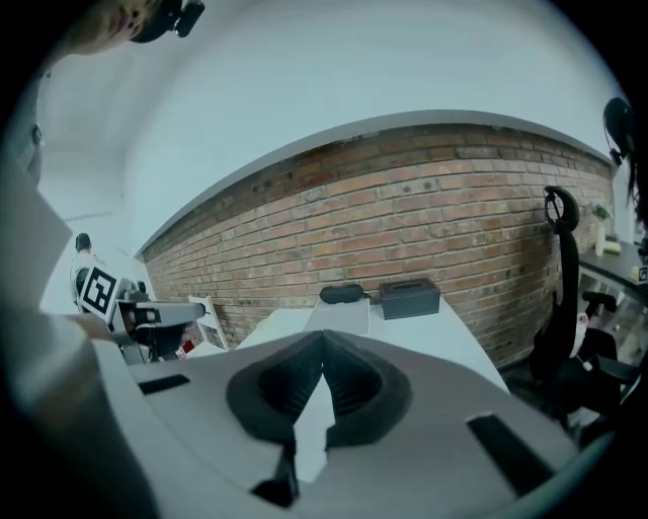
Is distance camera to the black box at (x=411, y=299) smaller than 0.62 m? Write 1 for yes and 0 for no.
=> 1
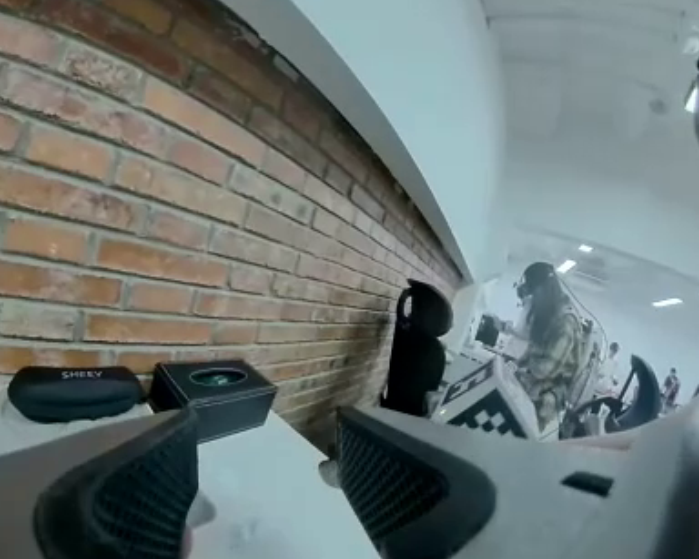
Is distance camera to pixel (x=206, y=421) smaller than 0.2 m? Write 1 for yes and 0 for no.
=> 0
